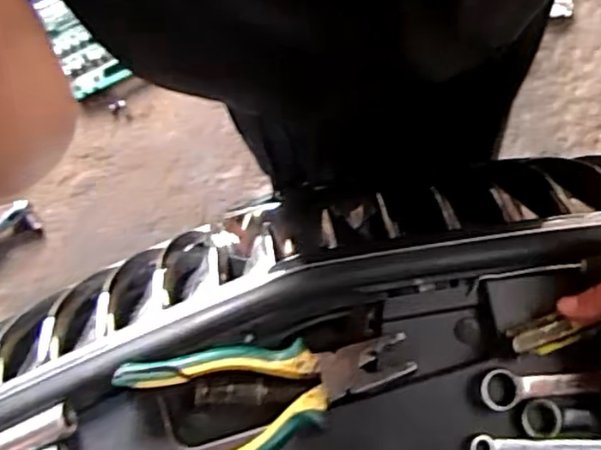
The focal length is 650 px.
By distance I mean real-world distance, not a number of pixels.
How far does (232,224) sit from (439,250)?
182 millimetres

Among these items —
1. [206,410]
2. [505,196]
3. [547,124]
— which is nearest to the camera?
[206,410]

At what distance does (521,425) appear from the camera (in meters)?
0.428

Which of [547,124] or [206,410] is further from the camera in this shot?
[547,124]

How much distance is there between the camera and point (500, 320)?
443 millimetres

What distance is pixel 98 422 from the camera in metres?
0.463

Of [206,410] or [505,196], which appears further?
[505,196]

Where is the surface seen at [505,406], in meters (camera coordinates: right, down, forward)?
(0.134, 0.116, 0.426)

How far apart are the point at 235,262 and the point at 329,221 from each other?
8.1cm

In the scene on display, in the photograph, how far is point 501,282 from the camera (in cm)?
45.1

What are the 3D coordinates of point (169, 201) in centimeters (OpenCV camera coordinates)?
(-27.0, -5.6, 138.8)

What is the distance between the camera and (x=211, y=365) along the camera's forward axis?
0.445 meters

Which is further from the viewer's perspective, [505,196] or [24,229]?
[24,229]

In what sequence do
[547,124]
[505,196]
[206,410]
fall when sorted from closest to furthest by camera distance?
1. [206,410]
2. [505,196]
3. [547,124]

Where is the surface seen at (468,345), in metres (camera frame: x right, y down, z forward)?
(0.119, 0.083, 0.458)

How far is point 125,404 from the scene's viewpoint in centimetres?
46.2

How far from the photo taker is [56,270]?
1341 millimetres

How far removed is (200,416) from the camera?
45.4 centimetres

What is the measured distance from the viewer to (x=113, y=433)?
0.459 metres

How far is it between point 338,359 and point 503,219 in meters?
0.169

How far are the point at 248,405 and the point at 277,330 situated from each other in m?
0.055

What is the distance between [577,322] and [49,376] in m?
0.365

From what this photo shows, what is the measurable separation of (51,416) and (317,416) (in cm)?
17.5
